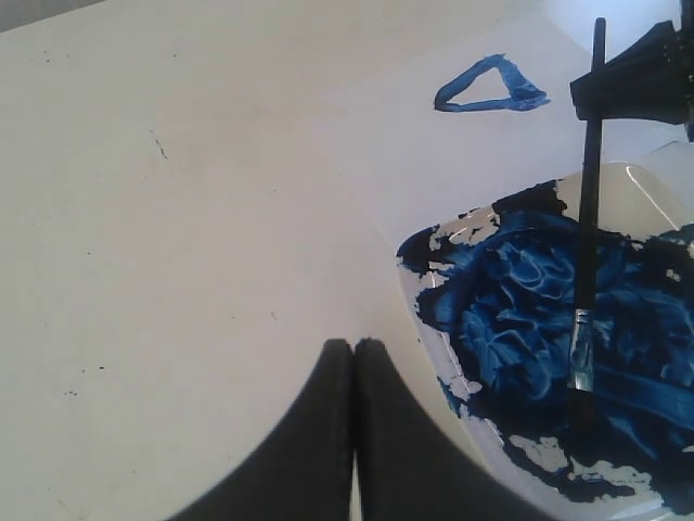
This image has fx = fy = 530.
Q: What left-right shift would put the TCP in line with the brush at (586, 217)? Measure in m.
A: From here, 0.186m right.
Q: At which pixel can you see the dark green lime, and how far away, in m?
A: This image doesn't seem to have a dark green lime in it.
